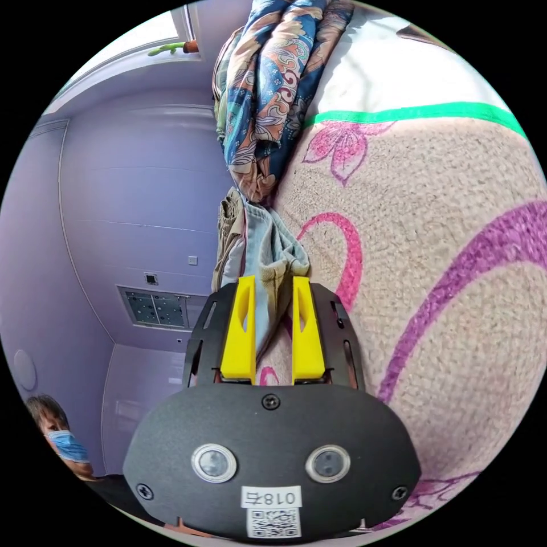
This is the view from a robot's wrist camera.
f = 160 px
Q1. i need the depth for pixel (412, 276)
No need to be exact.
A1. 6 centimetres

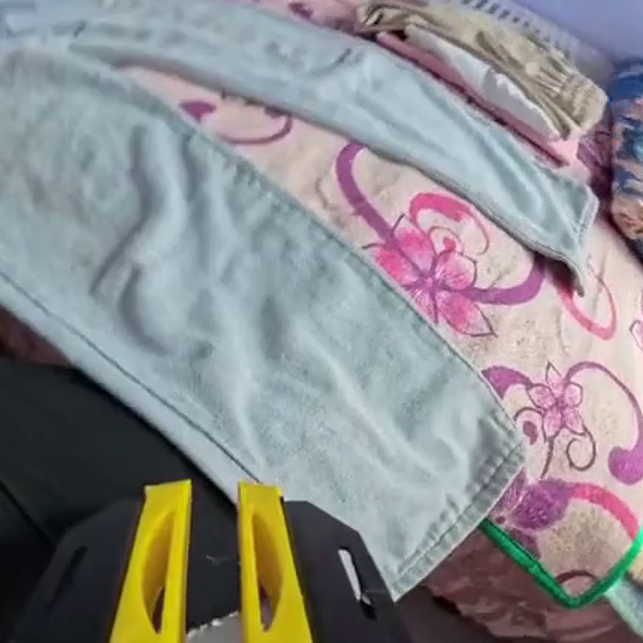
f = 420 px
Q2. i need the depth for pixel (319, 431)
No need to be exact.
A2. 31 centimetres

